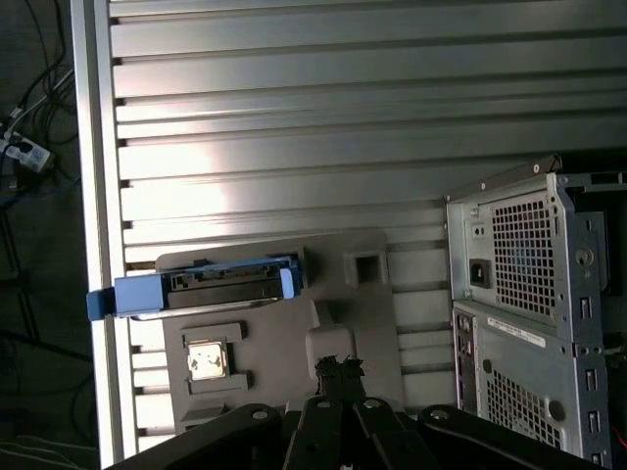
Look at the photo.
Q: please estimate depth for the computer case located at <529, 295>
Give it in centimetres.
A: 26.5 cm.
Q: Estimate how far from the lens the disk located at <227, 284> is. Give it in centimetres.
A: 21.6 cm.
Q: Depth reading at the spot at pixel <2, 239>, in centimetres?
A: 114.8 cm.
